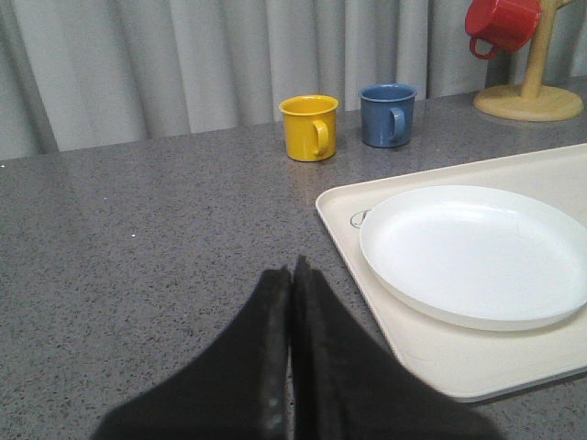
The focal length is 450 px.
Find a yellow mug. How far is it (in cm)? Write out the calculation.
Position in the image: (310, 114)
Endpoints: (284, 127), (335, 127)
Span in the image = 335 - 284 = 51 px
Actual span: about 6.7 cm
Distance from the camera = focal length * actual span / span in the image = 450 * 6.7 / 51 = 59.1 cm
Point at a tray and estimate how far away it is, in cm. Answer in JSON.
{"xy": [471, 366], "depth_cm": 29.5}
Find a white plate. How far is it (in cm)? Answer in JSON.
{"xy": [486, 258], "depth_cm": 38.7}
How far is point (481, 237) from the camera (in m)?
0.414
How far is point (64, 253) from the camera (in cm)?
44.7
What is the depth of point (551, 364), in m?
0.290
